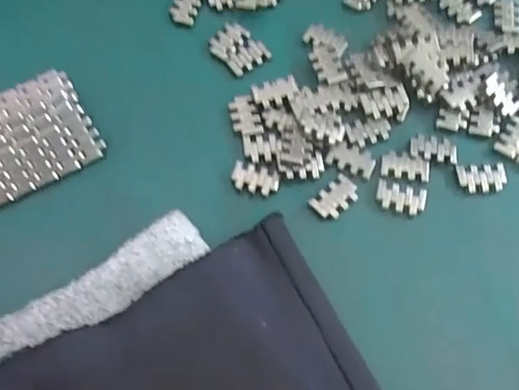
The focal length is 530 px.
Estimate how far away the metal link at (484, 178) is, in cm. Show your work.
Endpoints: (457, 180), (507, 178)
Physical size ≈ 2.1 cm
Size in the image = √((507 − 457)² + (180 − 178)²) = 50 px
Distance = focal length × physical size / size in the image = 530 × 2.1 / 50 = 22.3 cm
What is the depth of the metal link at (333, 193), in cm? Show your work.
Endpoints: (317, 213), (352, 181)
Physical size ≈ 2.0 cm
Size in the image = √((352 − 317)² + (213 − 181)²) = 47 px
Distance = focal length × physical size / size in the image = 530 × 2.0 / 47 = 22.6 cm
